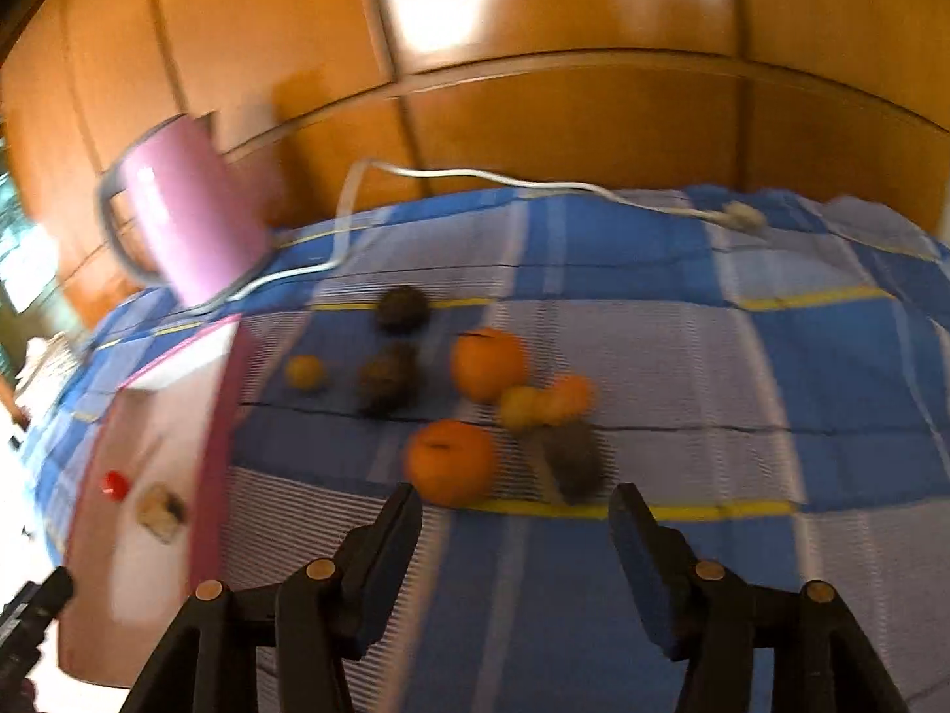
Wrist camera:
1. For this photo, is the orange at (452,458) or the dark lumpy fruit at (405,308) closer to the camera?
orange
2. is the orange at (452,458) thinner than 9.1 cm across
Yes.
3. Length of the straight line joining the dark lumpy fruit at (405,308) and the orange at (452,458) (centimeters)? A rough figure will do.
14
